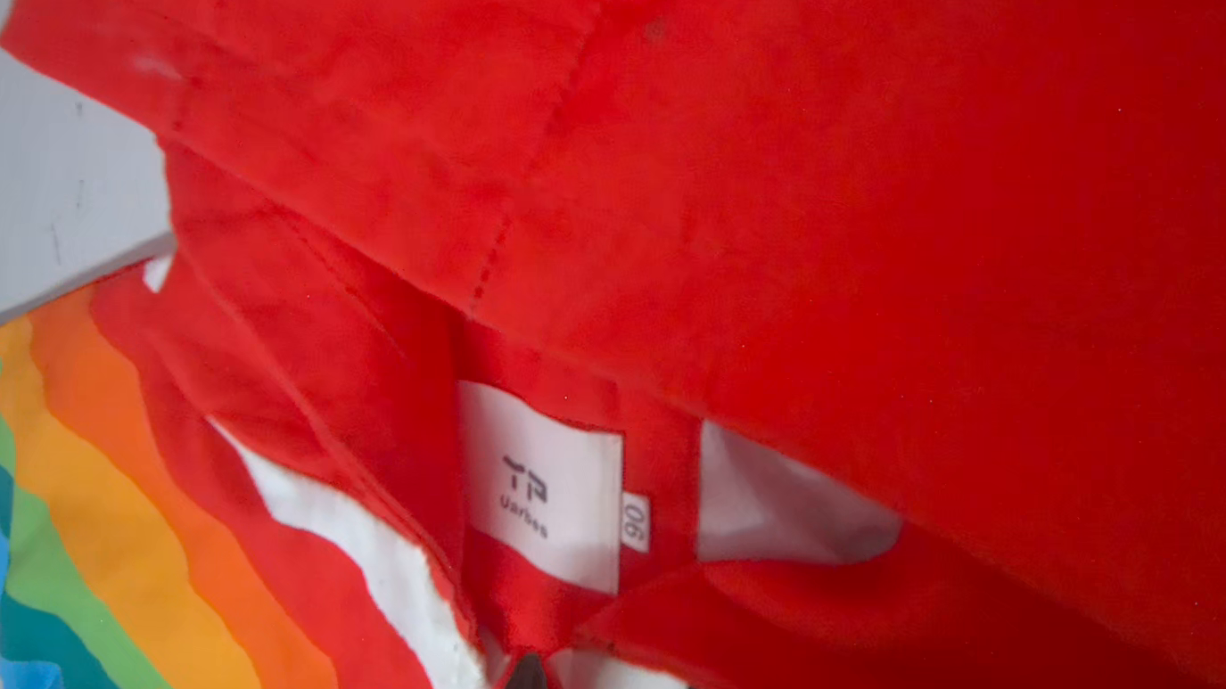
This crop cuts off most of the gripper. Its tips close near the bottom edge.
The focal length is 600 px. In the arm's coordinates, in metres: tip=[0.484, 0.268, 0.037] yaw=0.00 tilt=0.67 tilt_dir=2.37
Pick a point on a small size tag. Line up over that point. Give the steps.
Small size tag: at (635, 522)
Where the gripper would land: (635, 685)
Offset right in the image ≈ -0.005 m
Offset up in the image ≈ 0.020 m
Image right, in the arm's axes = (cos(yaw), sin(yaw)) = (cos(0.00), sin(0.00)) = (1.000, 0.000)
Image up, in the arm's axes = (-sin(yaw), cos(yaw)) = (0.000, 1.000)
Move = offset right × image right + offset up × image up = -0.005 × (1.000, 0.000) + 0.020 × (0.000, 1.000) = (-0.005, 0.020) m
Goal = tip + move = (0.484, 0.268) + (-0.005, 0.020) = (0.479, 0.288) m
Length of the move = √((-0.005)² + 0.020²) = 0.021 m
Lined up to begin with (within 0.02 m)? 0.021 ≥ 0.02, so no
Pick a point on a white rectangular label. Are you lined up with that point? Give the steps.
White rectangular label: at (543, 494)
Where the gripper would land: (635, 685)
Offset right in the image ≈ -0.025 m
Offset up in the image ≈ 0.023 m
Image right, in the arm's axes = (cos(yaw), sin(yaw)) = (cos(0.00), sin(0.00)) = (1.000, 0.000)
Image up, in the arm's axes = (-sin(yaw), cos(yaw)) = (0.000, 1.000)
Move = offset right × image right + offset up × image up = -0.025 × (1.000, 0.000) + 0.023 × (0.000, 1.000) = (-0.025, 0.023) m
Goal = tip + move = (0.484, 0.268) + (-0.025, 0.023) = (0.459, 0.291) m
Length of the move = √((-0.025)² + 0.023²) = 0.034 m
Lined up (within 0.02 m)? 0.034 ≥ 0.02, so no
